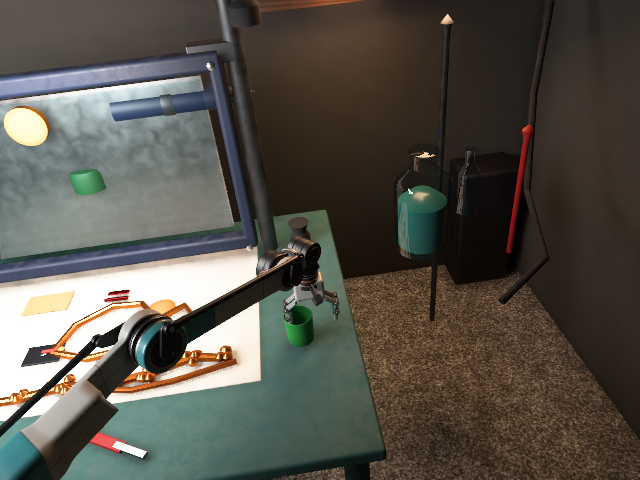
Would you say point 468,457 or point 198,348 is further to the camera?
point 468,457

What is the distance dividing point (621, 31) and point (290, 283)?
150.1cm

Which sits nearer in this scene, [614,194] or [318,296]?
[318,296]

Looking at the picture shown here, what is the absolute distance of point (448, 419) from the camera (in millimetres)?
2146

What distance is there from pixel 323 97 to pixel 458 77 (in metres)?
0.645

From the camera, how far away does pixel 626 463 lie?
6.303 ft

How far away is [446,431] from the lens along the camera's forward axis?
2.101m

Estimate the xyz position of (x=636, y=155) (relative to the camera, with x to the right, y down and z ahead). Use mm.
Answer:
(1123, -300, 1777)

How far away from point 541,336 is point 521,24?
4.843 ft

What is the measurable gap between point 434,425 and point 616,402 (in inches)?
30.30

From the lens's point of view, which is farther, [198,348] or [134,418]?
[198,348]

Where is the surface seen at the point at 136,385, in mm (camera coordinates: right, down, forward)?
(-529, 419, 1444)

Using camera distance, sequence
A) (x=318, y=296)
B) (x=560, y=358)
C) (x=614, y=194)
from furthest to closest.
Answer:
(x=560, y=358) > (x=614, y=194) > (x=318, y=296)

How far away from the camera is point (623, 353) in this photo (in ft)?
6.610

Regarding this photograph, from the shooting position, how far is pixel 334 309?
1.464 metres

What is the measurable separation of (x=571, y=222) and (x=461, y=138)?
667mm

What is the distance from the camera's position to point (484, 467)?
6.428ft

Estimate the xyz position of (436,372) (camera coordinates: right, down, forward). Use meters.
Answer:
(0.548, 0.623, 2.355)

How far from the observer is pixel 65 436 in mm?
875

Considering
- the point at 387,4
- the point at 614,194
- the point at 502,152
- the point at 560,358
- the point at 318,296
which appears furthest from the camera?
the point at 502,152

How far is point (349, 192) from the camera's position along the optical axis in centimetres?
264.4

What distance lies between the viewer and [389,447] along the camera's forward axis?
206.5cm

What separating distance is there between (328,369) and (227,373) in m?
0.293
